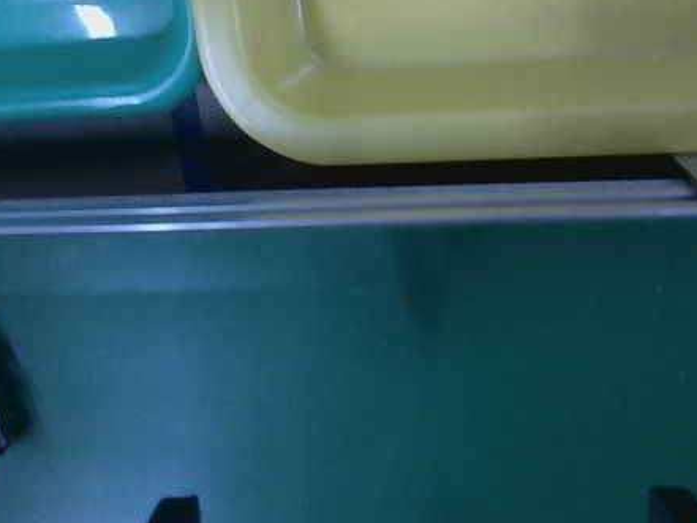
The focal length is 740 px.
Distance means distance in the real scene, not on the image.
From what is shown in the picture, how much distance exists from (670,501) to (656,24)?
140mm

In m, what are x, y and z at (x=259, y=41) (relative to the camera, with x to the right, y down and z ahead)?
(-0.025, -0.063, 0.211)

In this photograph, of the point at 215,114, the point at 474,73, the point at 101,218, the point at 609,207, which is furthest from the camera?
the point at 215,114

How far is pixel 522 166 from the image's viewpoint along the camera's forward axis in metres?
0.216

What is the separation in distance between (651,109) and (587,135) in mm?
18

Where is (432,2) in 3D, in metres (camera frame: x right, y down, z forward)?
(0.025, -0.078, 0.220)

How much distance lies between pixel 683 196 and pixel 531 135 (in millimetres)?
45

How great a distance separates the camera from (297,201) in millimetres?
198

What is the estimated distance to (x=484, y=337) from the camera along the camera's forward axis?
0.228 m

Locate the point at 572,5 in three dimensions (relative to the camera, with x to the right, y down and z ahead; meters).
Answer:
(0.066, -0.076, 0.214)

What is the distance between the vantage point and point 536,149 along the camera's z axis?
8.08 inches

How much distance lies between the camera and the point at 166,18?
0.236 m

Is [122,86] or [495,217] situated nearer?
[495,217]

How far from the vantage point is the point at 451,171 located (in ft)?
0.727

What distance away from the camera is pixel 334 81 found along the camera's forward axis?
22.7 centimetres

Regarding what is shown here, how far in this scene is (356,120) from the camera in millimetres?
211

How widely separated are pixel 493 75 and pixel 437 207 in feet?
0.195

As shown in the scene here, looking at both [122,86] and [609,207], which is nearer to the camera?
[609,207]

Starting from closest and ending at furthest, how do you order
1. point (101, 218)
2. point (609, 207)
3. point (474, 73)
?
point (609, 207) → point (101, 218) → point (474, 73)

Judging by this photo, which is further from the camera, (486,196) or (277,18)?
(277,18)

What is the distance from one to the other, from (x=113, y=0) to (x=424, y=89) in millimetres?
105

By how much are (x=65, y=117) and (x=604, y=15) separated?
16.7cm

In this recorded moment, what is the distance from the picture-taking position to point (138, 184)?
0.863ft
